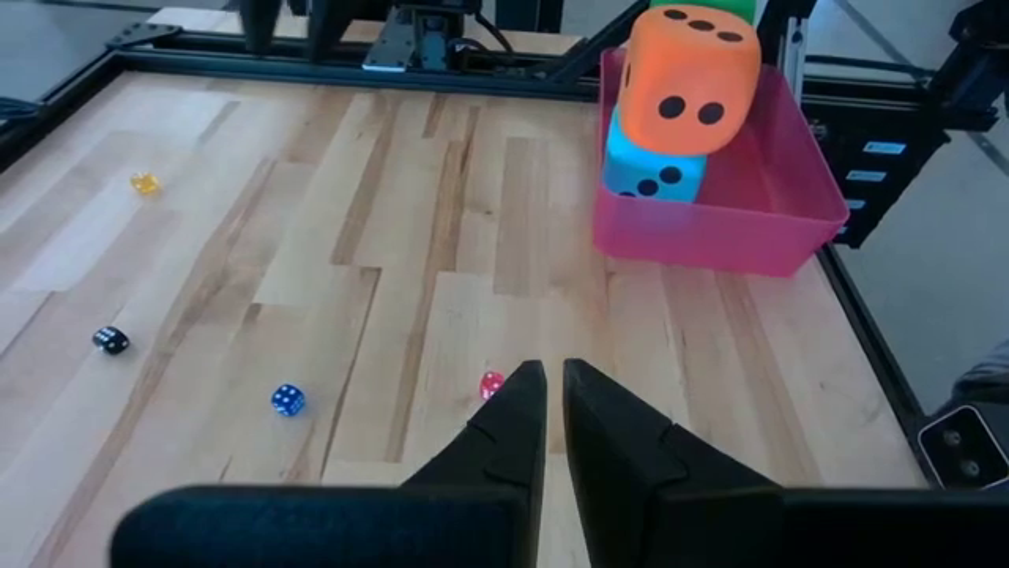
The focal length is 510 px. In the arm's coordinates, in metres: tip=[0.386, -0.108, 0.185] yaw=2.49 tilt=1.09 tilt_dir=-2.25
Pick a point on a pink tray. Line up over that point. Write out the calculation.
Pink tray: pixel (719, 234)
Where the gripper would land: below the picture
Offset right in the picture ≈ 0.154 m
Offset up in the picture ≈ 0.225 m
Picture right, in the arm's axes = (cos(yaw), sin(yaw)) = (cos(2.49), sin(2.49)) = (-0.795, 0.606)
Picture up, in the arm's axes = (-sin(yaw), cos(yaw)) = (-0.606, -0.795)
Move = offset right × picture right + offset up × picture up = 0.154 × (-0.795, 0.606) + 0.225 × (-0.606, -0.795) = (-0.259, -0.086) m
Goal = tip + move = (0.386, -0.108) + (-0.259, -0.086) = (0.127, -0.194) m
Length of the move = √((-0.259)² + (-0.086)²) = 0.273 m
Lined up before the move (within 0.02 m)? 0.273 ≥ 0.02, so no
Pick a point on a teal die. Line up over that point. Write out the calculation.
Teal die: pixel (642, 174)
Where the gripper would land: below the picture
Offset right in the picture ≈ 0.100 m
Offset up in the picture ≈ 0.273 m
Picture right, in the arm's axes = (cos(yaw), sin(yaw)) = (cos(2.49), sin(2.49)) = (-0.795, 0.606)
Picture up, in the arm's axes = (-sin(yaw), cos(yaw)) = (-0.606, -0.795)
Move = offset right × picture right + offset up × picture up = 0.100 × (-0.795, 0.606) + 0.273 × (-0.606, -0.795) = (-0.245, -0.156) m
Goal = tip + move = (0.386, -0.108) + (-0.245, -0.156) = (0.141, -0.264) m
Length of the move = √((-0.245)² + (-0.156)²) = 0.290 m
Lined up before the move (within 0.02 m)? 0.290 ≥ 0.02, so no
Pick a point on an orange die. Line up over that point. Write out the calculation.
Orange die: pixel (691, 65)
Where the gripper would land: below the picture
Offset right in the picture ≈ 0.108 m
Offset up in the picture ≈ 0.265 m
Picture right, in the arm's axes = (cos(yaw), sin(yaw)) = (cos(2.49), sin(2.49)) = (-0.795, 0.606)
Picture up, in the arm's axes = (-sin(yaw), cos(yaw)) = (-0.606, -0.795)
Move = offset right × picture right + offset up × picture up = 0.108 × (-0.795, 0.606) + 0.265 × (-0.606, -0.795) = (-0.246, -0.145) m
Goal = tip + move = (0.386, -0.108) + (-0.246, -0.145) = (0.140, -0.253) m
Length of the move = √((-0.246)² + (-0.145)²) = 0.286 m
Lined up before the move (within 0.02 m)? 0.286 ≥ 0.02, so no
